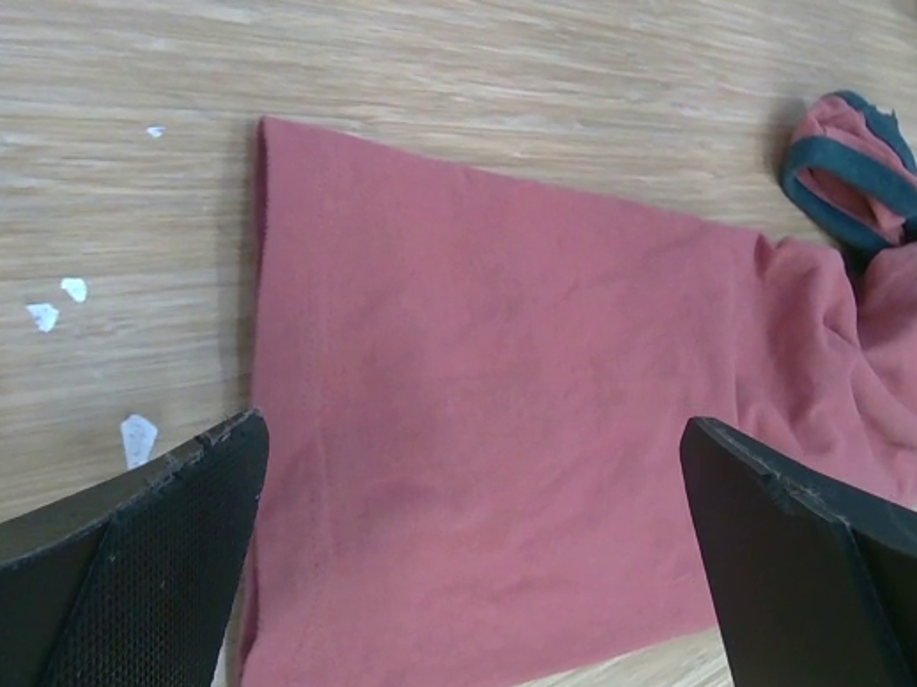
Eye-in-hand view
Projected onto the approach axis, the distance from the fingertips to the straps at pixel [852, 176] comes to 22 centimetres.
Relative to my fingers, the shirt at pixel [512, 429] is on my right.
The side offset from the fingertips to the straps at pixel [852, 176] works out to 20 centimetres right.
The along-axis distance from the fingertips to the shirt at pixel [512, 429] works out to 6 centimetres.
